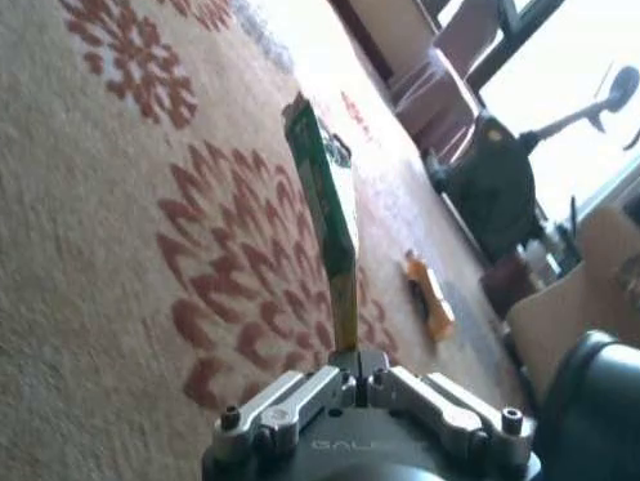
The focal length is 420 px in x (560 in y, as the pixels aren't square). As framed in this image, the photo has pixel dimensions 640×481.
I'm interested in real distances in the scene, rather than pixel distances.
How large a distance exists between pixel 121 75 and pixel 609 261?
5.708 feet

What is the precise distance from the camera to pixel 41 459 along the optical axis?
0.914 ft

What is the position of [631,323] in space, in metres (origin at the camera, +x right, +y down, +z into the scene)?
(1.142, 0.226, 1.490)

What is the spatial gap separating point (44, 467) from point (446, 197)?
2604mm

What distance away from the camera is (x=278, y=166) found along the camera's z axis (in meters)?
0.82

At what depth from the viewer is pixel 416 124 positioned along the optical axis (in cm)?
273.8

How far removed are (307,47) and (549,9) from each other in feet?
8.09

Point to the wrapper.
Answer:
[323, 204]

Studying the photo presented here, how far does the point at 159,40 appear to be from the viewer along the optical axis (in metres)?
0.67

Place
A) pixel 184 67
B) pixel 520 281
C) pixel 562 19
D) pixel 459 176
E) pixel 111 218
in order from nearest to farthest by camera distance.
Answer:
pixel 111 218
pixel 184 67
pixel 520 281
pixel 459 176
pixel 562 19

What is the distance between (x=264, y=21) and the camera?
124.7 centimetres

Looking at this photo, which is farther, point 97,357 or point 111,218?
point 111,218

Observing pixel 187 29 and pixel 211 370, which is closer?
pixel 211 370

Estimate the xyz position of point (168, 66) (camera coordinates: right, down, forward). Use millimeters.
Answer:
(-237, -204, 656)

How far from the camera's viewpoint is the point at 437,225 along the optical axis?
194.4 cm

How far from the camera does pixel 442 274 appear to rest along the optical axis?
5.012 feet

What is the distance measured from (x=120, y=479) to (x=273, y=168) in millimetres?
534

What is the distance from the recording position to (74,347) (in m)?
0.33
